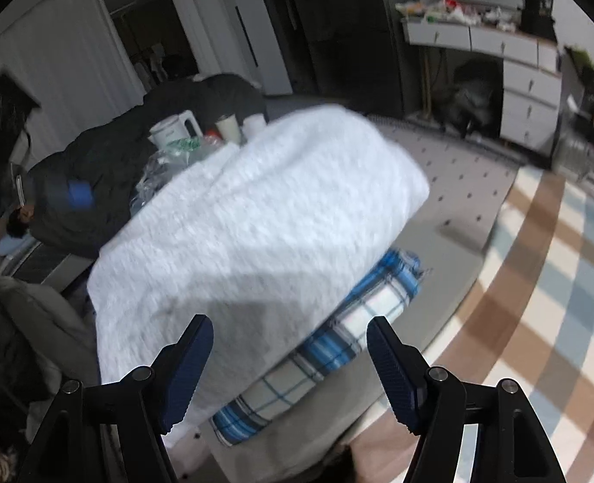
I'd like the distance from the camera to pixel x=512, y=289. about 22.2 cm
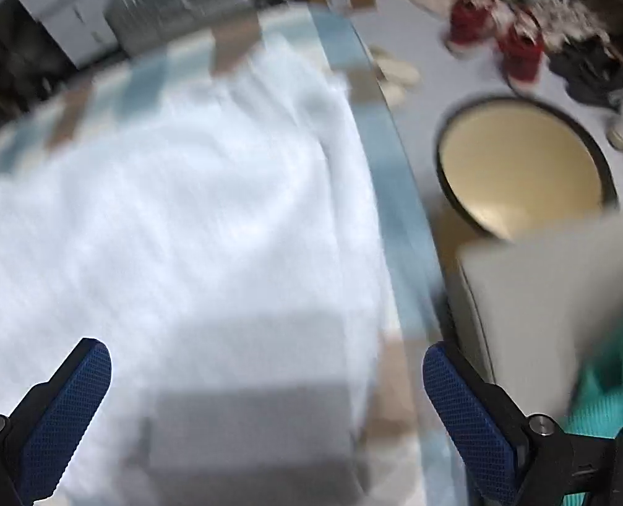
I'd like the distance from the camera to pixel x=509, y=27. about 70.6 cm
